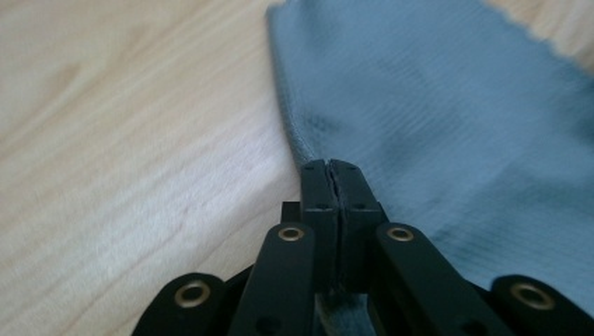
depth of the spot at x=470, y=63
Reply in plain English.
The estimated depth of the spot at x=470, y=63 from the camera is 13.1 cm.
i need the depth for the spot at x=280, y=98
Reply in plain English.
In camera coordinates, the spot at x=280, y=98 has a depth of 12.8 cm.
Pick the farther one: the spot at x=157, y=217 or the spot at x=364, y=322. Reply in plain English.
Comparing how far the spot at x=157, y=217 and the spot at x=364, y=322 are from the camera, the farther is the spot at x=157, y=217.
